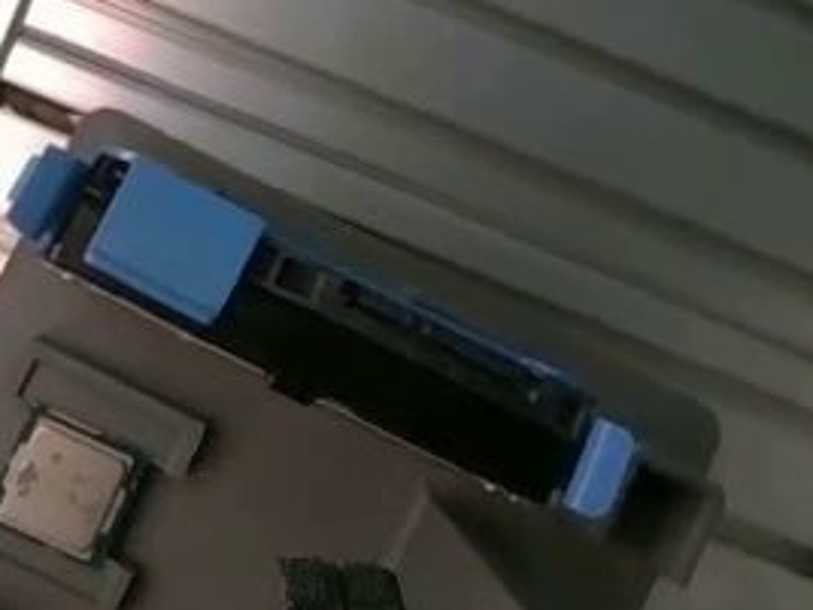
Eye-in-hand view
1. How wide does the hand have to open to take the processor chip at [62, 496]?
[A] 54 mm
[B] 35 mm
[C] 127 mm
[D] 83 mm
B
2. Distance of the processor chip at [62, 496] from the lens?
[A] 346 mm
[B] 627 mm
A
